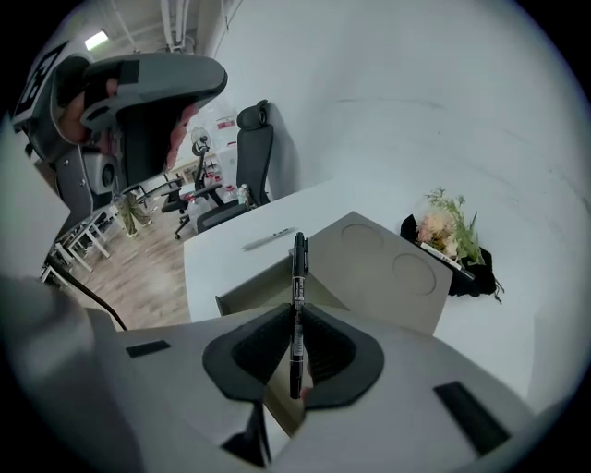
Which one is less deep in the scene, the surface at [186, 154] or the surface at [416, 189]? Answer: Should be the surface at [416, 189].
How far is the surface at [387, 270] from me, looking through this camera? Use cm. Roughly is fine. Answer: Looks like 19 centimetres.
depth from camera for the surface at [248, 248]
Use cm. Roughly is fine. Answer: The camera is 32 centimetres from the surface at [248, 248].
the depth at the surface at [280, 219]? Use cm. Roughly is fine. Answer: Somewhere near 39 centimetres.
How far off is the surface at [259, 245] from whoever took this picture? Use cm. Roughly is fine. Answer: 32 centimetres, roughly.
